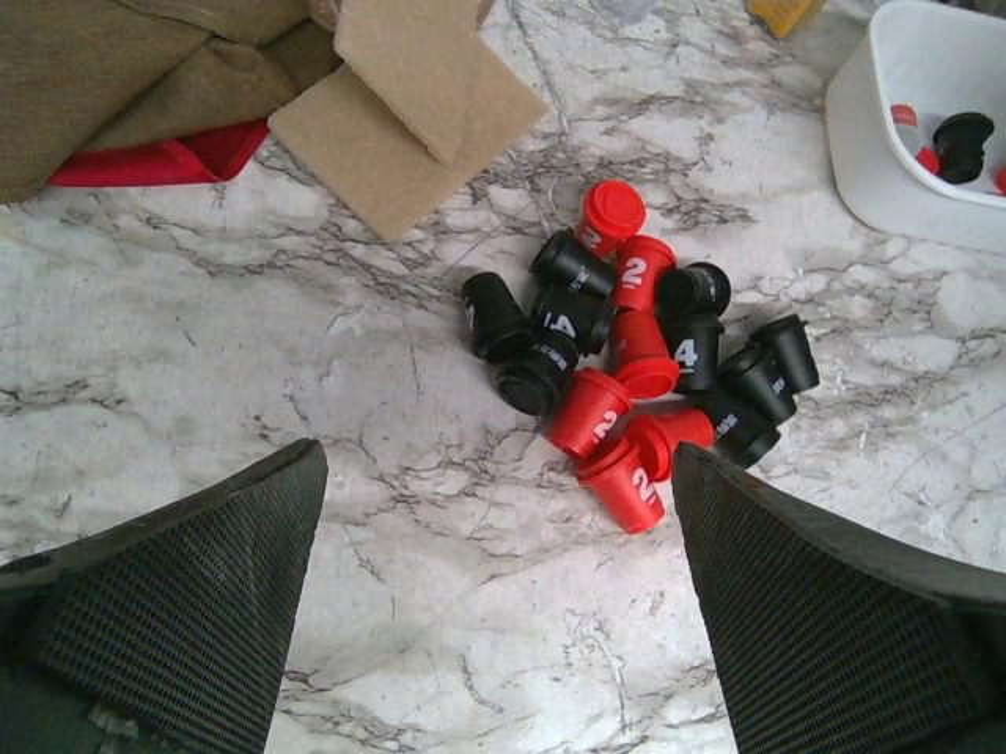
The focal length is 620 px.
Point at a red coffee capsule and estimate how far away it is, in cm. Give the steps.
Pixel: (599, 401)
Edge pixels: (570, 455), (609, 377)
Apparent size = √((609 − 570)² + (455 − 377)²) = 87 px
Physical size ≈ 4.4 cm
Depth = focal length × physical size ÷ apparent size = 620 × 4.4 ÷ 87 = 31.4 cm
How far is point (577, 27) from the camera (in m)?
0.44
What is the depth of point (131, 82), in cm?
29.7
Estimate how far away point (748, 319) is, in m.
0.39
